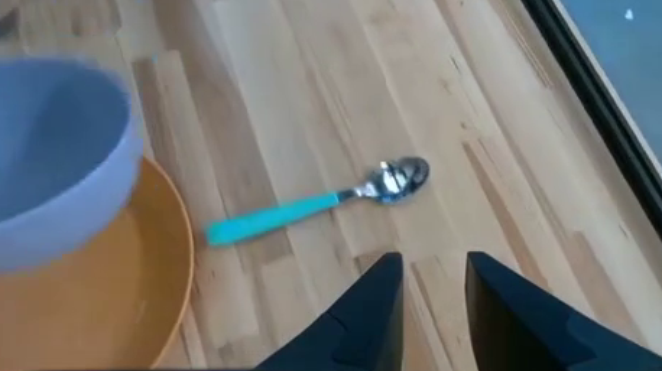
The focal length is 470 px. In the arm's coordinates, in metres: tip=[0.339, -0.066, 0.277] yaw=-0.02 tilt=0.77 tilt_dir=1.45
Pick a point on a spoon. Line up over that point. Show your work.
Spoon: at (314, 202)
Spot straight below the gripper: (375, 358)
Offset right in the picture ≈ -0.056 m
Offset up in the picture ≈ 0.126 m
Picture right, in the arm's axes = (cos(yaw), sin(yaw)) = (cos(-0.02), sin(-0.02)) = (1.000, -0.020)
Picture up, in the arm's axes = (-sin(yaw), cos(yaw)) = (0.020, 1.000)
Move = offset right × picture right + offset up × picture up = -0.056 × (1.000, -0.020) + 0.126 × (0.020, 1.000) = (-0.053, 0.127) m
New position = tip + move = (0.339, -0.066) + (-0.053, 0.127) = (0.286, 0.061) m
Length of the move = √((-0.053)² + 0.127²) = 0.138 m
Already lined up (within 0.02 m)? 0.138 ≥ 0.02, so no
